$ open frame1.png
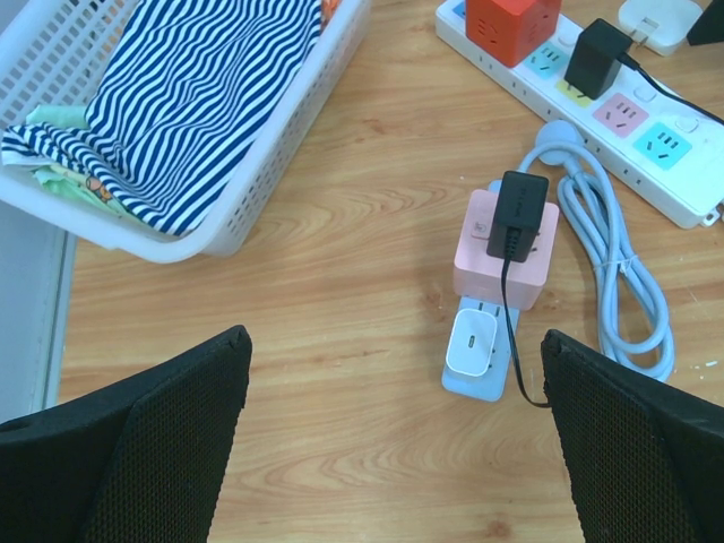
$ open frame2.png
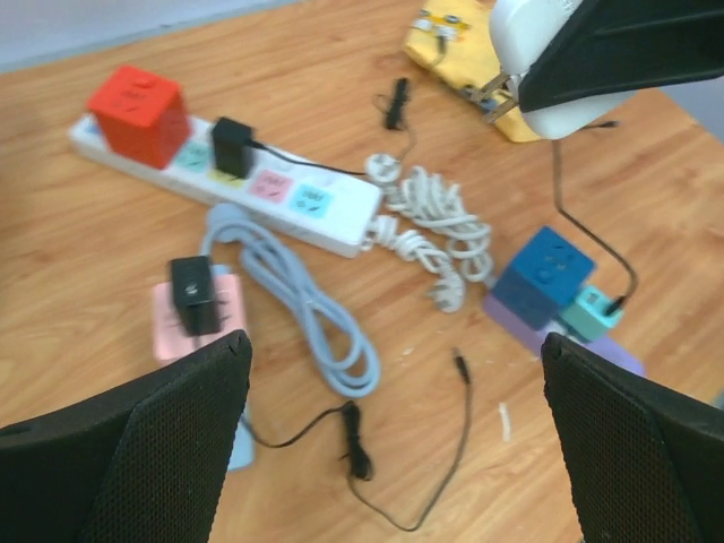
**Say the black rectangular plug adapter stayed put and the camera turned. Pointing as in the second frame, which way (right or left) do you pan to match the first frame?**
left

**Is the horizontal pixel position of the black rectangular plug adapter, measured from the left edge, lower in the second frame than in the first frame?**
yes

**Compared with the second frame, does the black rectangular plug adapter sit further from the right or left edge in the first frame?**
left

